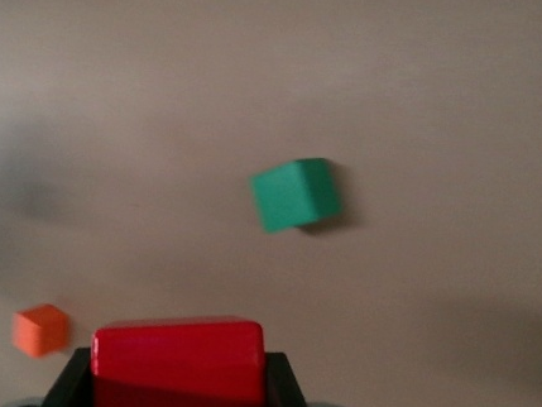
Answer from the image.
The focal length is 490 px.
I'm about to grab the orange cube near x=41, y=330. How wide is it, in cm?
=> roughly 8.3 cm
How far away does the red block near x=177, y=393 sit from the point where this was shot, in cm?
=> roughly 13.5 cm
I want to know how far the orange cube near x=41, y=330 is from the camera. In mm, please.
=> roughly 621 mm
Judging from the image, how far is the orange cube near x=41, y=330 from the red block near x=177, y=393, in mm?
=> roughly 543 mm
